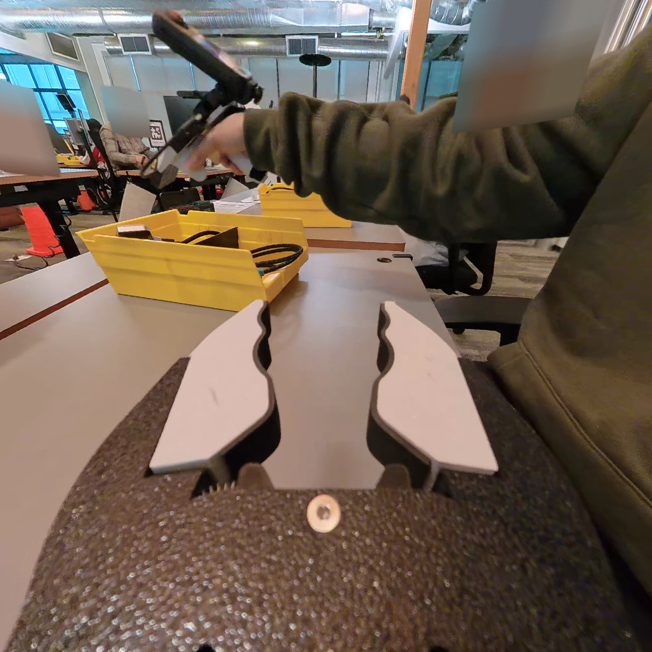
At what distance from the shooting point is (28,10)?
4.325 m

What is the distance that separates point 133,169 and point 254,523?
4090 mm

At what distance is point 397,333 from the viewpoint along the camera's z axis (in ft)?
0.335

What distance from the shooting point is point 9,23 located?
14.888ft

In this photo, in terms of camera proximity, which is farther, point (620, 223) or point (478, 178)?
point (478, 178)

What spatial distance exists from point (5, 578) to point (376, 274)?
0.561 meters

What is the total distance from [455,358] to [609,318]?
237 mm

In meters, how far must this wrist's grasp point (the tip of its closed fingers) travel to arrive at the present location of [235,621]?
0.118

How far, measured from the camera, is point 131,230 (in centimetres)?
39.1

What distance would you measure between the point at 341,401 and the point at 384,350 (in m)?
0.187

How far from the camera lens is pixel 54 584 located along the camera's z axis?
4.4 cm

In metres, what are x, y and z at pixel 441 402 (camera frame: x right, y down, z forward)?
(0.032, 0.021, 0.075)

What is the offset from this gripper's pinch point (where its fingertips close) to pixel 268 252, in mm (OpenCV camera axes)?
(-115, -137, 405)

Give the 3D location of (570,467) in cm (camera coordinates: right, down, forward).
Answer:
(20.0, 11.5, 22.3)

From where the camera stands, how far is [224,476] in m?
0.064

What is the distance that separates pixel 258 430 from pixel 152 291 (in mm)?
458

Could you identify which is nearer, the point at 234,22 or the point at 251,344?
the point at 251,344

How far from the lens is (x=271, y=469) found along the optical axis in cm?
21.4

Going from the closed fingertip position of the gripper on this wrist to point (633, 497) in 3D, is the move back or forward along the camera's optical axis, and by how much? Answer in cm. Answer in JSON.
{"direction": "forward", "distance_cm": 3.8}

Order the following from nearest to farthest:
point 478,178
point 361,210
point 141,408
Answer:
1. point 141,408
2. point 478,178
3. point 361,210

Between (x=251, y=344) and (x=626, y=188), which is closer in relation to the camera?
(x=251, y=344)

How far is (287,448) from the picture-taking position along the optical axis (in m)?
0.230

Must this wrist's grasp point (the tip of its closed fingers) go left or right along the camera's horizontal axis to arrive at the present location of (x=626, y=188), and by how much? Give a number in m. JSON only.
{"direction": "right", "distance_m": 0.257}

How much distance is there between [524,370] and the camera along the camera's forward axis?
0.944 feet

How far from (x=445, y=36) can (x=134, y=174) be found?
17.080ft

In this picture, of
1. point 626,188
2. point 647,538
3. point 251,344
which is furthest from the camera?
point 626,188

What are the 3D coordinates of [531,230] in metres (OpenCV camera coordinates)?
(0.266, -0.124, 0.354)
